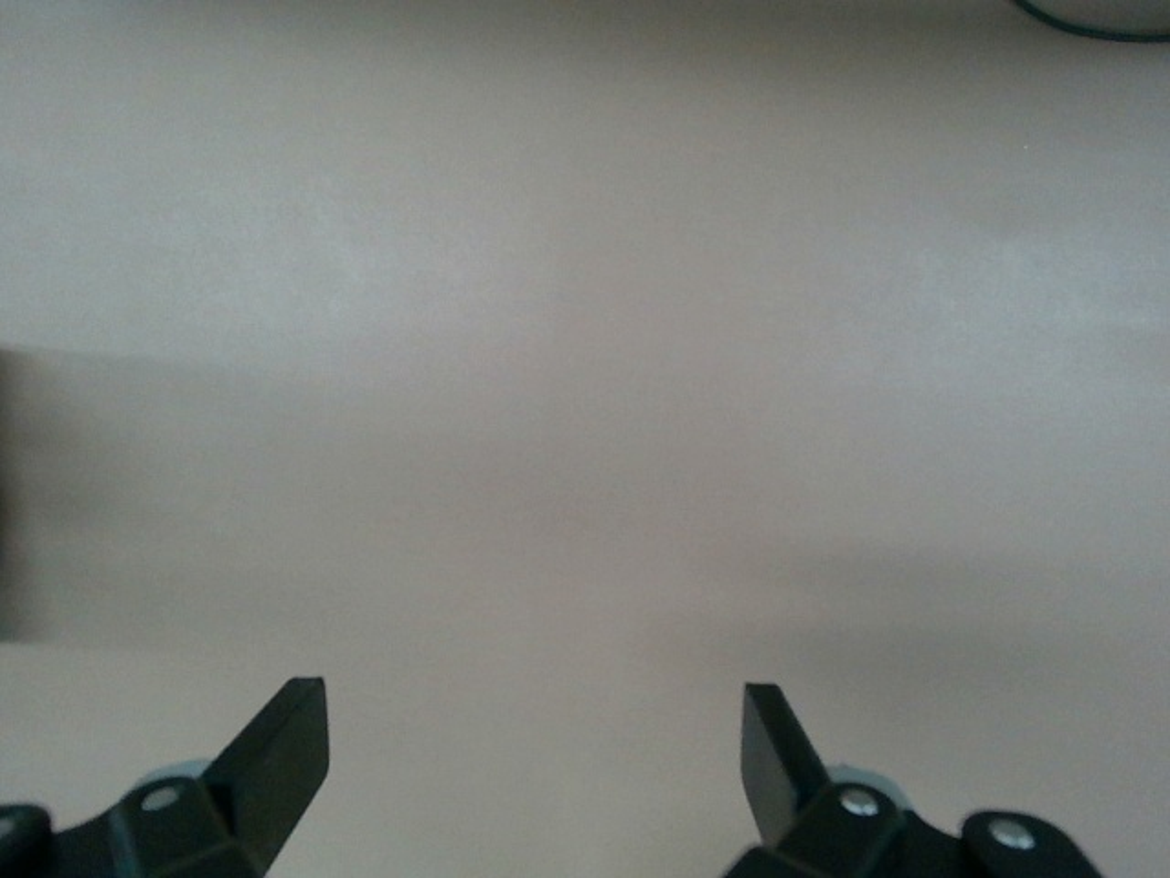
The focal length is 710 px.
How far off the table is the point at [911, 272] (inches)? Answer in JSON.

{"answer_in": 0.0}

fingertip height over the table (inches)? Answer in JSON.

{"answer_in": 16.9}

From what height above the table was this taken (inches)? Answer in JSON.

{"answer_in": 23.1}

